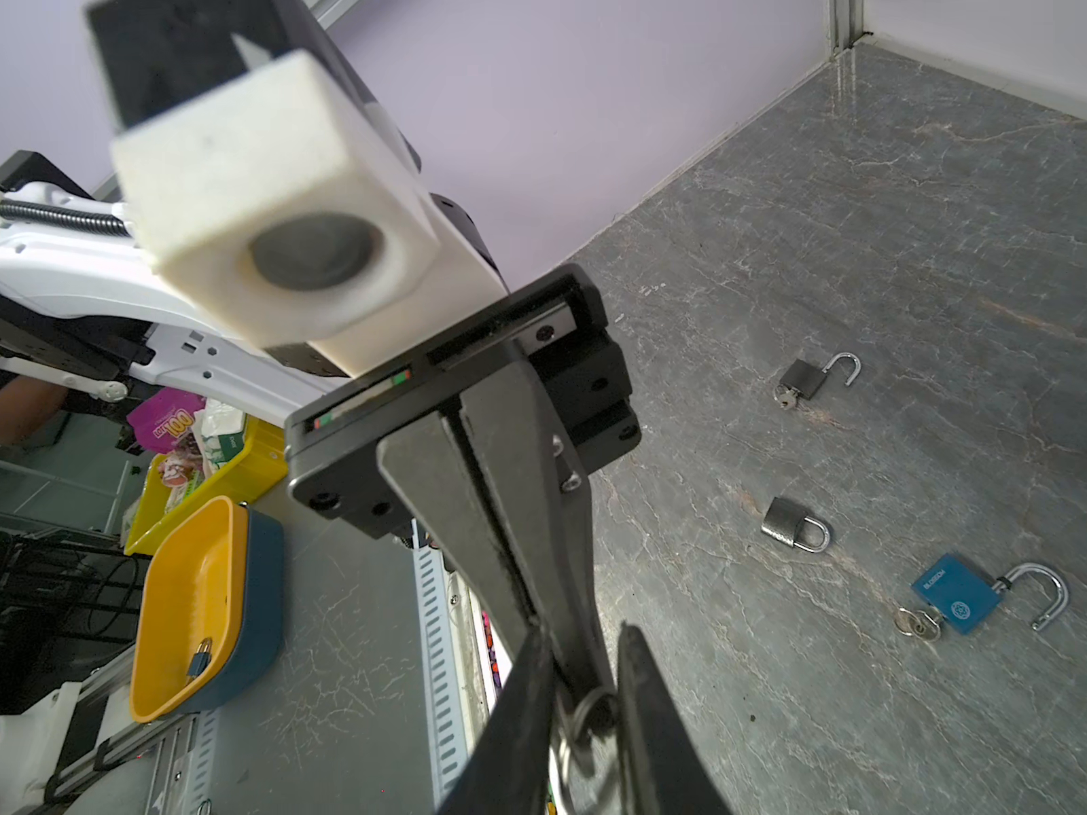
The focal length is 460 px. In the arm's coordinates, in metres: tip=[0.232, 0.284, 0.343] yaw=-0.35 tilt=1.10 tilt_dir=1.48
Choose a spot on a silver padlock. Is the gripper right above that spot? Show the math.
Silver padlock: pixel (794, 528)
Going straight down, the gripper lands at: (586, 654)
Gap right in the picture ≈ 0.042 m
Gap up in the picture ≈ 0.108 m
Picture right, in the arm's axes = (cos(yaw), sin(yaw)) = (cos(-0.35), sin(-0.35)) = (0.939, -0.343)
Picture up, in the arm's axes = (-sin(yaw), cos(yaw)) = (0.343, 0.939)
Move = gap right · picture right + gap up · picture up = 0.042 · (0.939, -0.343) + 0.108 · (0.343, 0.939) = (0.076, 0.087) m
Target = tip + move = (0.232, 0.284) + (0.076, 0.087) = (0.308, 0.371) m
Length of the move = √(0.076² + 0.087²) = 0.116 m
Lined up (within 0.02 m)? 0.116 ≥ 0.02, so no
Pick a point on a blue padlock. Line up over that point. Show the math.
Blue padlock: pixel (959, 595)
Going straight down, the gripper lands at: (586, 654)
Gap right in the picture ≈ 0.136 m
Gap up in the picture ≈ 0.051 m
Picture right, in the arm's axes = (cos(yaw), sin(yaw)) = (cos(-0.35), sin(-0.35)) = (0.939, -0.343)
Picture up, in the arm's axes = (-sin(yaw), cos(yaw)) = (0.343, 0.939)
Move = gap right · picture right + gap up · picture up = 0.136 · (0.939, -0.343) + 0.051 · (0.343, 0.939) = (0.145, 0.001) m
Target = tip + move = (0.232, 0.284) + (0.145, 0.001) = (0.377, 0.285) m
Length of the move = √(0.145² + 0.001²) = 0.145 m
Already lined up (within 0.02 m)? 0.145 ≥ 0.02, so no
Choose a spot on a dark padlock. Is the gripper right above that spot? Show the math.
Dark padlock: pixel (803, 381)
Going straight down, the gripper lands at: (586, 654)
Gap right in the picture ≈ 0.081 m
Gap up in the picture ≈ 0.238 m
Picture right, in the arm's axes = (cos(yaw), sin(yaw)) = (cos(-0.35), sin(-0.35)) = (0.939, -0.343)
Picture up, in the arm's axes = (-sin(yaw), cos(yaw)) = (0.343, 0.939)
Move = gap right · picture right + gap up · picture up = 0.081 · (0.939, -0.343) + 0.238 · (0.343, 0.939) = (0.158, 0.196) m
Target = tip + move = (0.232, 0.284) + (0.158, 0.196) = (0.390, 0.480) m
Length of the move = √(0.158² + 0.196²) = 0.252 m
Lined up (within 0.02 m)? 0.252 ≥ 0.02, so no
